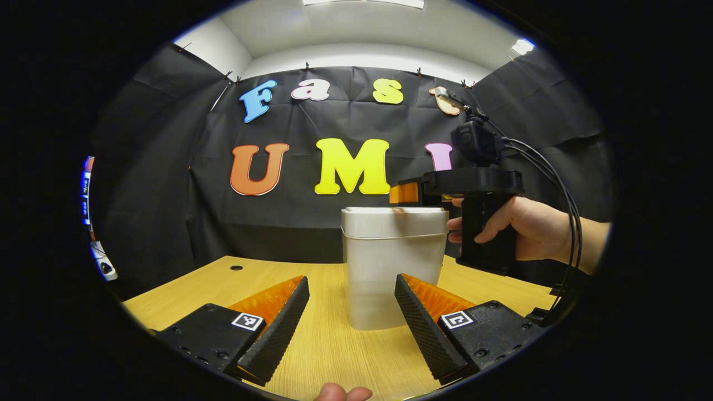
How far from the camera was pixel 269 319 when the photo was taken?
75 mm

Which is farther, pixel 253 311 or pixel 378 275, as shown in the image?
pixel 378 275

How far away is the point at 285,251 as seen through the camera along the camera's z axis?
695mm

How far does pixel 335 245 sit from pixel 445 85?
4.430 ft

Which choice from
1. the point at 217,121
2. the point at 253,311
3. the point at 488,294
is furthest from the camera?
the point at 217,121

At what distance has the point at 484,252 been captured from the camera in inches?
6.06

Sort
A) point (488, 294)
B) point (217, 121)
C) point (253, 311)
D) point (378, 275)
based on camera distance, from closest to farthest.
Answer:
point (253, 311)
point (378, 275)
point (488, 294)
point (217, 121)

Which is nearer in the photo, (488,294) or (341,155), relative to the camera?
(488,294)

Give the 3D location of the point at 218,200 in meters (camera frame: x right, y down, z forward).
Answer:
(-0.631, -0.017, 0.656)

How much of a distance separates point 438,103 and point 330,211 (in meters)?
0.94

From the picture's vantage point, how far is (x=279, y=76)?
2.473ft

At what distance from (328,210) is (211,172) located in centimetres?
62.4

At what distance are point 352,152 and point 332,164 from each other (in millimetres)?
114

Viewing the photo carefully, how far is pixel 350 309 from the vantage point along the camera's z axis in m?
0.28

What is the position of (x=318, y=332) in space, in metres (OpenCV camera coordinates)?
(-0.070, 0.291, 0.262)

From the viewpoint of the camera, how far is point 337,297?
422 millimetres

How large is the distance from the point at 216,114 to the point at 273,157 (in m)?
0.54

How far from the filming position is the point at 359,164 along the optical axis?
0.78 m

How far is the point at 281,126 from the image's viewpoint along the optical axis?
2.460 feet

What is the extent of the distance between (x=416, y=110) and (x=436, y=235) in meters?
0.88

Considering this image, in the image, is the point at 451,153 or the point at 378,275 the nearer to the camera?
the point at 378,275

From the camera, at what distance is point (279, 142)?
74.7cm

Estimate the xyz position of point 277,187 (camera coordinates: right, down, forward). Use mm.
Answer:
(-328, -79, 720)
